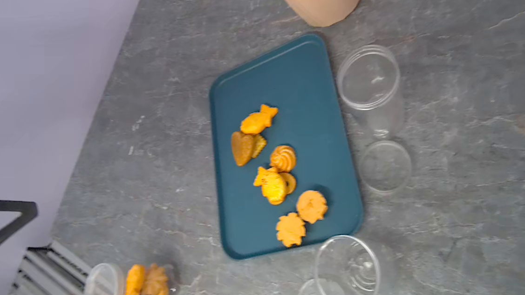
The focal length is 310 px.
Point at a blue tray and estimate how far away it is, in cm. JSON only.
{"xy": [284, 80], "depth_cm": 51.2}
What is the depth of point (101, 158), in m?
0.678
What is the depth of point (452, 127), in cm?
39.0
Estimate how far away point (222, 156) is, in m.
0.532
